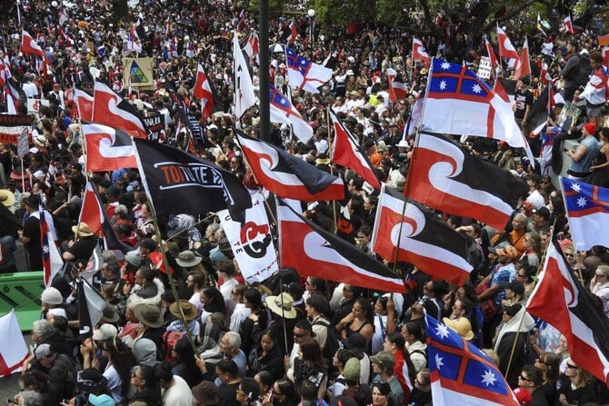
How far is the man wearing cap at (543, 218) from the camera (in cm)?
1021.9
